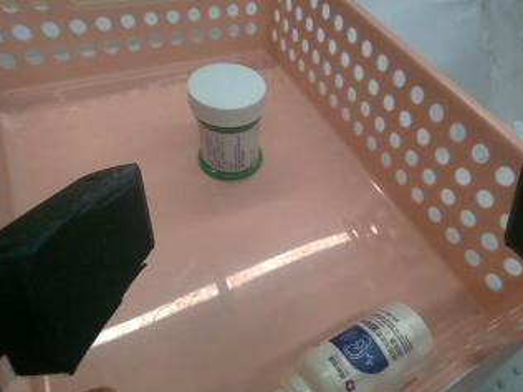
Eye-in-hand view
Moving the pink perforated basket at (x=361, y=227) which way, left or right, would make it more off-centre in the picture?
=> right
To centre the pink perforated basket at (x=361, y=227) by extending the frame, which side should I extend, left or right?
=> right
